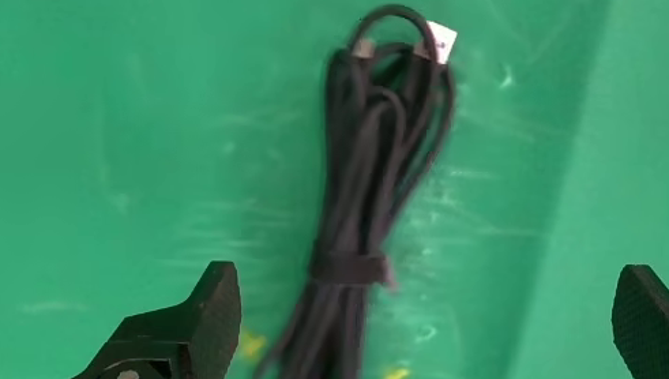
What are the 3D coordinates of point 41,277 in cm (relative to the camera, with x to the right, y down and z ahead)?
(-10.1, 3.1, 21.4)

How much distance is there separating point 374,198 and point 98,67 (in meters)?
0.098

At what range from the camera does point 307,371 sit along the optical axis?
20.7 centimetres

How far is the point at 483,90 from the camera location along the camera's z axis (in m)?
0.197

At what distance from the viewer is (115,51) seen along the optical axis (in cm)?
20.3

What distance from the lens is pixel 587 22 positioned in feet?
0.631

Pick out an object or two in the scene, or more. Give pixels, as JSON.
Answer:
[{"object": "data cable", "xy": [360, 240]}]

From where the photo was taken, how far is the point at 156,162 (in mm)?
207

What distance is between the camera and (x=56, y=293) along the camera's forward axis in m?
0.215

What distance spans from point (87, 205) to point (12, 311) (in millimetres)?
48

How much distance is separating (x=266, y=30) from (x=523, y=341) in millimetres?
140

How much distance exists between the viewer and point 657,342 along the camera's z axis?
12.2cm

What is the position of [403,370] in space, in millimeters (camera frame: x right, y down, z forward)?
(26, 66, 211)

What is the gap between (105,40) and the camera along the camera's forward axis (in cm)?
20.3

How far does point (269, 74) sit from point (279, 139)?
0.021 metres
